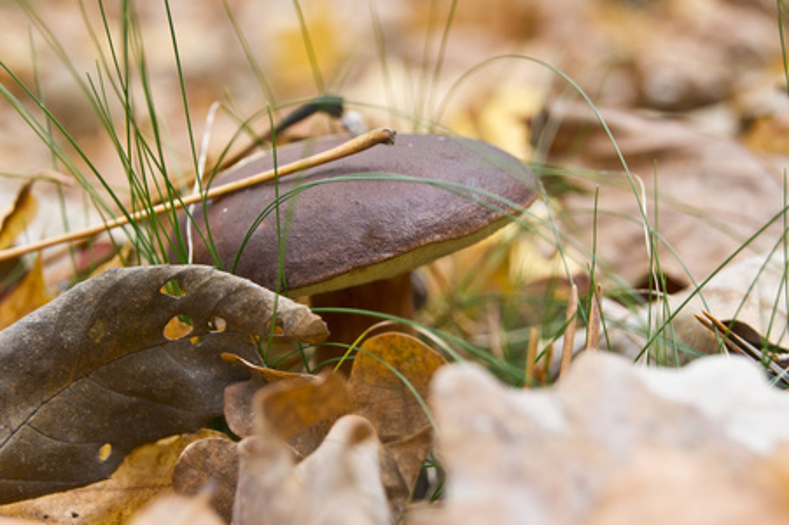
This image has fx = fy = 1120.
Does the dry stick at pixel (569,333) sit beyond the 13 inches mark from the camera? no
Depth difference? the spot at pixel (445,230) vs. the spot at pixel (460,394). about 2.6 inches
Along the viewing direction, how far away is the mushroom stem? about 11.4 inches
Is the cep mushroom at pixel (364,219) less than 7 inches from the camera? no
